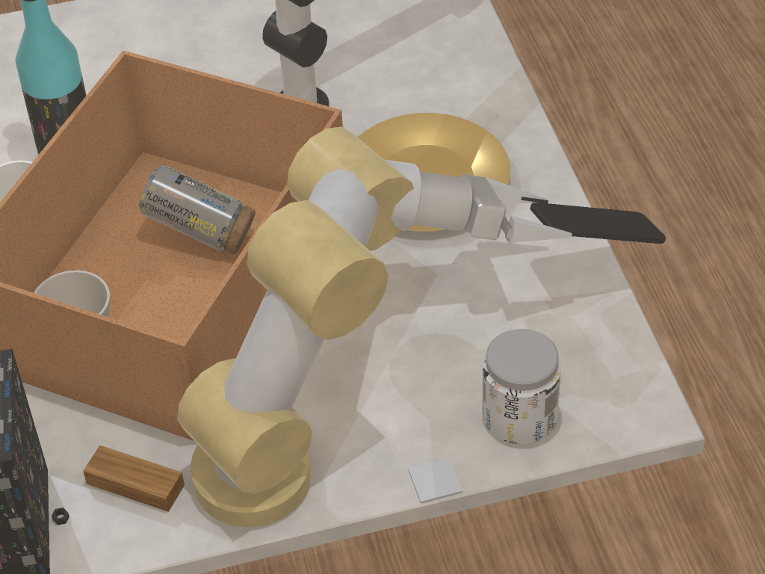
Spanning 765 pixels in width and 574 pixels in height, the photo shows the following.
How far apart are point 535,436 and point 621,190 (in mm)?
1684

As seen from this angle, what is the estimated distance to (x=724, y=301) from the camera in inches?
132.73

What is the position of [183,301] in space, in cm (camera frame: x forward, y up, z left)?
(214.0, -1.8, 24.1)

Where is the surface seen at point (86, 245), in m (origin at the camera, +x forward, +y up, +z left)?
(2.209, 0.052, 0.371)

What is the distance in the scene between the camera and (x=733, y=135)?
3678mm

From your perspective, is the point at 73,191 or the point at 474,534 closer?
the point at 73,191

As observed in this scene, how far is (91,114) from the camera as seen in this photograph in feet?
7.086

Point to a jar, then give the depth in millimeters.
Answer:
(196, 209), 2141 millimeters

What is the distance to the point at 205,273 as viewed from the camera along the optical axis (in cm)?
217.0

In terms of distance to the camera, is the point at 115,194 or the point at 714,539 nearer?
the point at 115,194

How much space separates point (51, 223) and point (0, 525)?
0.469 meters

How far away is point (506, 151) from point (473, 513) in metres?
0.952

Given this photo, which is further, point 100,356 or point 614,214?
point 614,214

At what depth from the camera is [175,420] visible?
6.516 ft

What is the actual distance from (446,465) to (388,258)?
0.326 m

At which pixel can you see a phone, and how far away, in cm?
(598,223), 206.8 cm

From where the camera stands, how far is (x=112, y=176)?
2258 millimetres

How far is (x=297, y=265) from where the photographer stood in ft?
5.778

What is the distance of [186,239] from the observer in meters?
2.210
